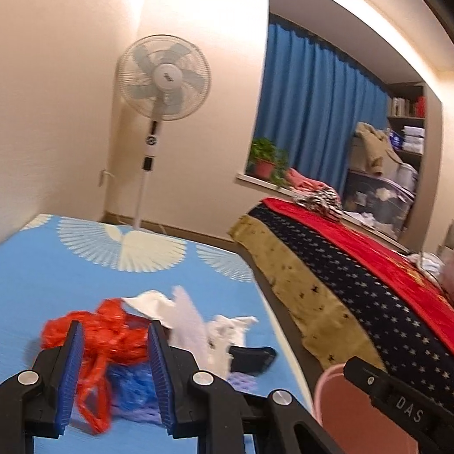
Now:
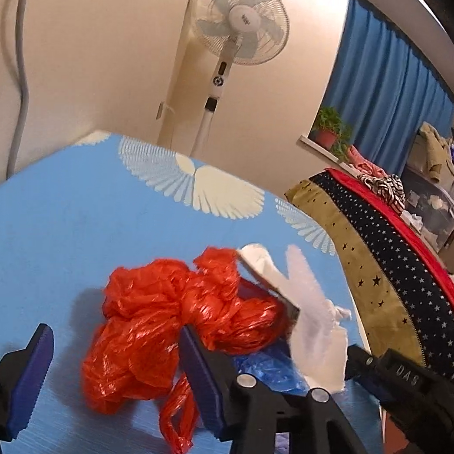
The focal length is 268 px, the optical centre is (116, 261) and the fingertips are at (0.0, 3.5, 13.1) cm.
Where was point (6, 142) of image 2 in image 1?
out of view
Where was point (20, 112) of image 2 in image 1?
out of view
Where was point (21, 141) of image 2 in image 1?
out of view
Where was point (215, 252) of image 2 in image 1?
[108, 302]
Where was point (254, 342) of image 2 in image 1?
[141, 355]
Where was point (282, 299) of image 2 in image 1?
[159, 325]
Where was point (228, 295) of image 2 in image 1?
[117, 327]
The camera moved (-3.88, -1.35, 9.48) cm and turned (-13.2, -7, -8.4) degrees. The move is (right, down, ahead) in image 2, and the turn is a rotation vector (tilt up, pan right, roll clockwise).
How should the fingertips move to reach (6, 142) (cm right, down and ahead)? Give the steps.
Same point in image 1: out of view, so can't triangulate
Depth by eye ≈ 25.3 cm
Right of the camera ≈ -12.0 cm
Down from the camera ≈ -13.0 cm
From the fingertips = (right, down, depth) − fingertips = (-12.0, -13.0, 25.3) − (0.0, 3.5, 13.1) = (-12.0, -16.5, 12.2) cm
Would the fingertips close on that exact spot? no
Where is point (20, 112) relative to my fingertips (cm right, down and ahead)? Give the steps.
Same point in image 1: out of view, so can't triangulate
Depth by eye ≈ 24.8 cm
Right of the camera ≈ -10.6 cm
Down from the camera ≈ -16.4 cm
From the fingertips = (right, down, depth) − fingertips = (-10.6, -16.4, 24.8) − (0.0, 3.5, 13.1) = (-10.6, -19.9, 11.7) cm
Would the fingertips close on that exact spot? no
